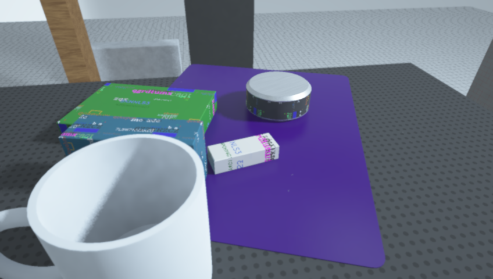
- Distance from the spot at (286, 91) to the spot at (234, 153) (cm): 12.2
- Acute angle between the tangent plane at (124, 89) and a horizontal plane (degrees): 0
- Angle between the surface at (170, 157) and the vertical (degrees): 0
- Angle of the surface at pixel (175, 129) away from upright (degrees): 90
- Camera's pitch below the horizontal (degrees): 35
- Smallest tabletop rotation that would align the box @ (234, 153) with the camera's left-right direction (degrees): 22
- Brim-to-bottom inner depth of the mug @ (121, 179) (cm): 8.2
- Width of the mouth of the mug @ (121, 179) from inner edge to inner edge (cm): 8.0
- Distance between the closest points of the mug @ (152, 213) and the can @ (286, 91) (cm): 18.2
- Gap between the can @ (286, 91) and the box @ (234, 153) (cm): 4.9
